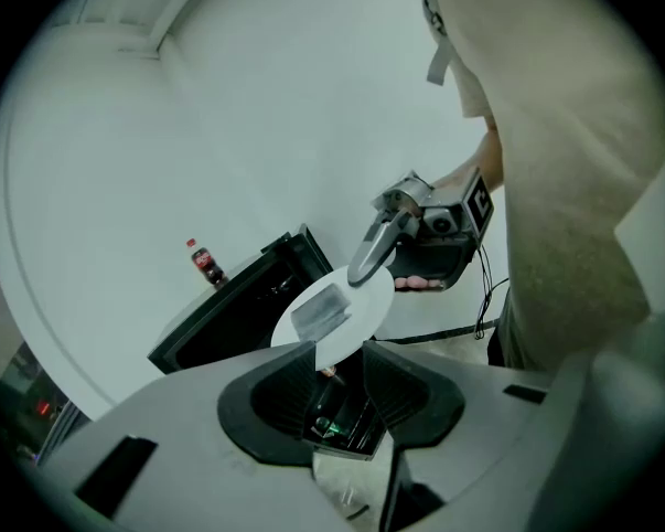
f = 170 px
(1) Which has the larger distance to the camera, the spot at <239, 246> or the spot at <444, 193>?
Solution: The spot at <239, 246>
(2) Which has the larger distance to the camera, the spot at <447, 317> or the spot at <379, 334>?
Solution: The spot at <379, 334>
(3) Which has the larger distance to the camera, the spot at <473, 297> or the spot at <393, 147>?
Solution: The spot at <473, 297>
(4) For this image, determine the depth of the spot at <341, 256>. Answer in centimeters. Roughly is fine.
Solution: 78 cm
